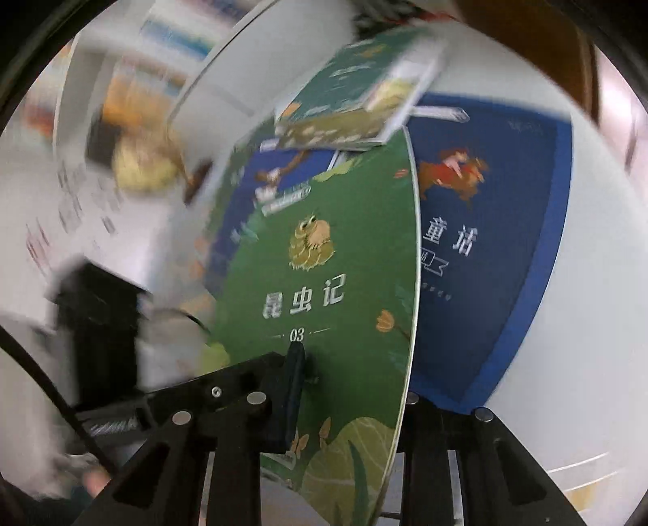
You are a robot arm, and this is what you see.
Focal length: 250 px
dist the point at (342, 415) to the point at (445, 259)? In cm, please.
distance from the point at (342, 415) to the point at (445, 259) is roughly 10.0cm
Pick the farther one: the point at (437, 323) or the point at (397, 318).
As for the point at (437, 323) and the point at (397, 318), the farther away is the point at (437, 323).
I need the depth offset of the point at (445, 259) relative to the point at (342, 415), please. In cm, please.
The camera's distance to the point at (445, 259) is greater than its distance to the point at (342, 415) by 4.2cm.
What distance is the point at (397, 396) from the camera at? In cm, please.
Measured from the camera, the point at (397, 396) is 7.7cm away.
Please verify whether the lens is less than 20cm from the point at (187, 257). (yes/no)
no
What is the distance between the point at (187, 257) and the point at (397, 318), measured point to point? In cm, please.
The point at (397, 318) lies at a distance from the point at (187, 257) of about 45.1cm.
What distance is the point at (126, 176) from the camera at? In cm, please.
The point at (126, 176) has a depth from the camera of 36.9cm.
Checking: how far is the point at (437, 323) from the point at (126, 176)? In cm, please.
distance from the point at (437, 323) to the point at (126, 176) is roughly 60.9cm
